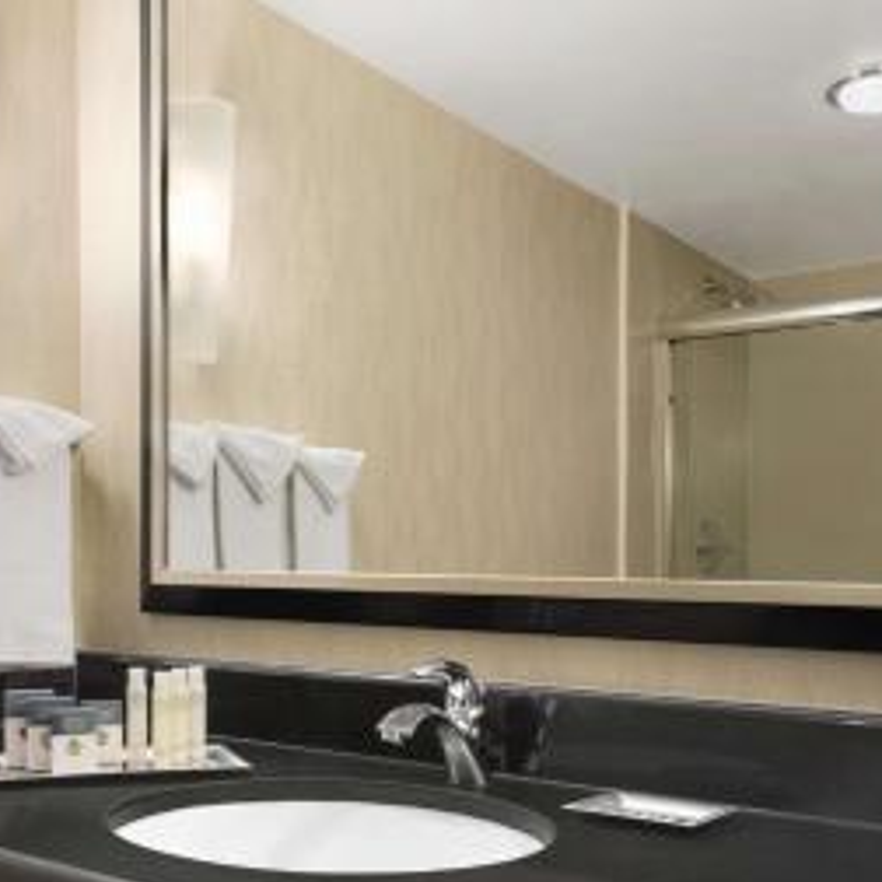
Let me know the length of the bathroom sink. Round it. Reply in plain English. The true length of the bathroom sink, not its pixel size, is 0.4 m.
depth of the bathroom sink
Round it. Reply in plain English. The camera is separated from the bathroom sink by 1.6 m.
